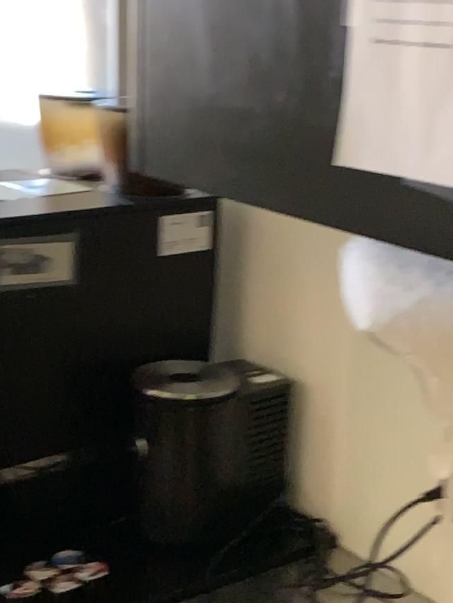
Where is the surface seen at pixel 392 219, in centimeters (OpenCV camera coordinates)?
(13, -6, 87)

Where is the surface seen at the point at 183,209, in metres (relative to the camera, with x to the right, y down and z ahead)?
(-0.06, -0.13, 1.52)

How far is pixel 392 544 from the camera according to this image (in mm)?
1478

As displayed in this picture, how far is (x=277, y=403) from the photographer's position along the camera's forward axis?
1505 mm

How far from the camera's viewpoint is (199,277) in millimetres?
1558

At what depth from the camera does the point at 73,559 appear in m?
1.43

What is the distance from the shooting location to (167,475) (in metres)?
1.47

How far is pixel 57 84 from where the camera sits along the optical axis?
2.02 m

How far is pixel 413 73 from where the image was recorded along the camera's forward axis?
0.84 metres

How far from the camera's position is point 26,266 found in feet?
4.52

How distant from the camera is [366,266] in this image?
1208 millimetres
